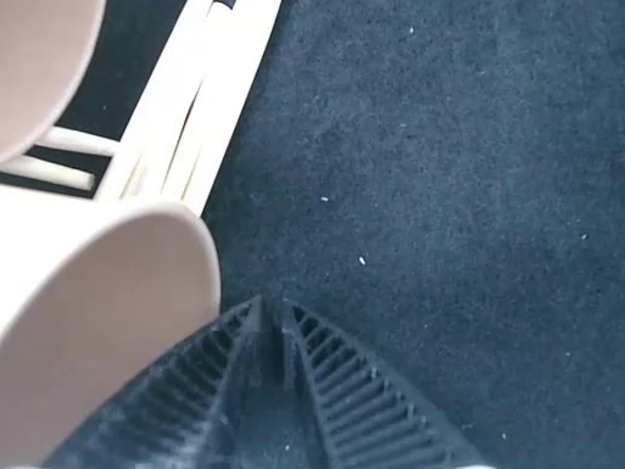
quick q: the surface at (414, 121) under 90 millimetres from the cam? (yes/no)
No.

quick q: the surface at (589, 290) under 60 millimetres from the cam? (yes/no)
No.

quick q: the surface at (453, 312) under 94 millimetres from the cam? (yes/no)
No.

